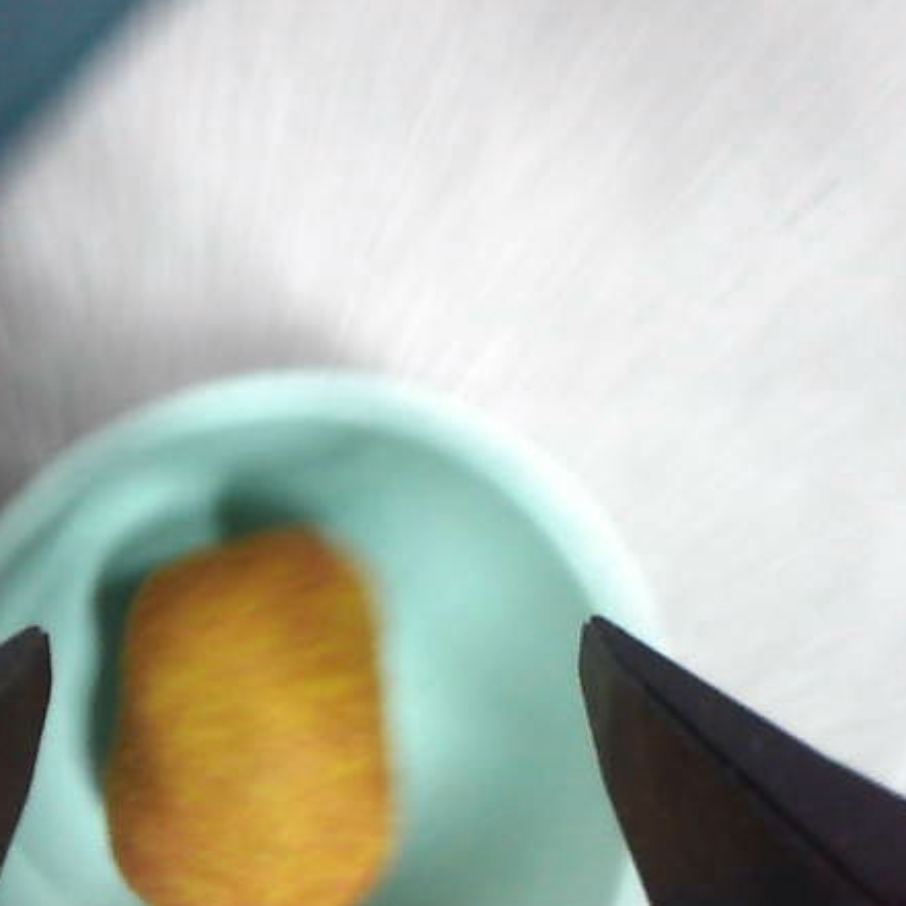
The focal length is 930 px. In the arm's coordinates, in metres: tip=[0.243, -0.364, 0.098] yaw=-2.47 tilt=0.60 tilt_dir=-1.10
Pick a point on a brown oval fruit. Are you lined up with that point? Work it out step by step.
Brown oval fruit: pixel (255, 722)
Spot straight below the gripper: (298, 647)
Error right in the picture ≈ -0.007 m
Error up in the picture ≈ -0.012 m
Picture right, in the arm's axes = (cos(yaw), sin(yaw)) = (cos(-2.47), sin(-2.47)) = (-0.783, -0.622)
Picture up, in the arm's axes = (-sin(yaw), cos(yaw)) = (0.622, -0.783)
Move = error right × picture right + error up × picture up = -0.007 × (-0.783, -0.622) + (-0.012) × (0.622, -0.783) = (-0.002, 0.014) m
Target = tip + move = (0.243, -0.364) + (-0.002, 0.014) = (0.241, -0.350) m
Length of the move = √((-0.002)² + 0.014²) = 0.014 m
Lined up (within 0.02 m)? 0.014 < 0.02, so yes
